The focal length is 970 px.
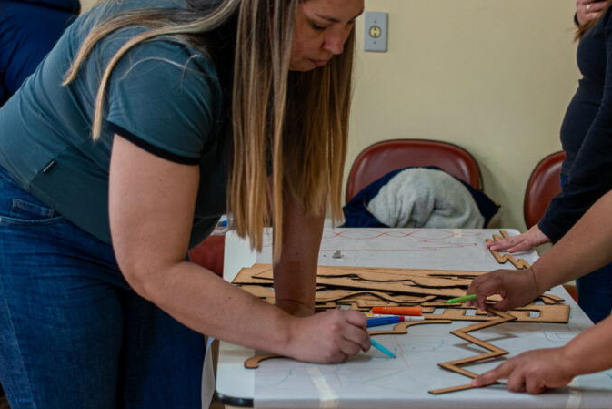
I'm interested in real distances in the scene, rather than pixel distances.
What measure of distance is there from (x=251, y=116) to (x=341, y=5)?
0.59ft

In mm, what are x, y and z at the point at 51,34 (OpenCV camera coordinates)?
(-753, -502, 2919)

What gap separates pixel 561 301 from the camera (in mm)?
1603

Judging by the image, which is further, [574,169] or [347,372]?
[574,169]

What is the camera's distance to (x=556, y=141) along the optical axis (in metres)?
3.42

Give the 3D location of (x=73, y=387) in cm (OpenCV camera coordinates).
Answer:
(-33, 26, 138)

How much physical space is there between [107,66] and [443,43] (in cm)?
242

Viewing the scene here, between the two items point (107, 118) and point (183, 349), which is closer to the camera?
point (107, 118)

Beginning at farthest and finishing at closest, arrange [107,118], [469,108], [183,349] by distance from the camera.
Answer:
1. [469,108]
2. [183,349]
3. [107,118]

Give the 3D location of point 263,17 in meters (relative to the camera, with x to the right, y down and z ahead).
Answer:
(-0.05, -0.23, 1.22)

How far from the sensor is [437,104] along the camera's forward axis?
351 centimetres

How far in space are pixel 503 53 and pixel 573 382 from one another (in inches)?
94.3

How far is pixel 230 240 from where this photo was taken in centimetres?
220

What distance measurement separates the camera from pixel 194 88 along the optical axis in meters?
1.18

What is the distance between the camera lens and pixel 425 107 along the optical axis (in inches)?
139

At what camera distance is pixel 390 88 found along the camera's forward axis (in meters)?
3.54

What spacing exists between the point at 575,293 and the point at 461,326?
139 cm

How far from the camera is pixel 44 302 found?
53.7 inches

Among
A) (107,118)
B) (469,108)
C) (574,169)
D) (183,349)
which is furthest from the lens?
(469,108)

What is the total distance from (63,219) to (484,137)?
2.35m

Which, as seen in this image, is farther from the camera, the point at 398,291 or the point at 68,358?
the point at 398,291

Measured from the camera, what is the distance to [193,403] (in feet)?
4.99

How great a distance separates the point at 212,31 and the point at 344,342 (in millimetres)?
425
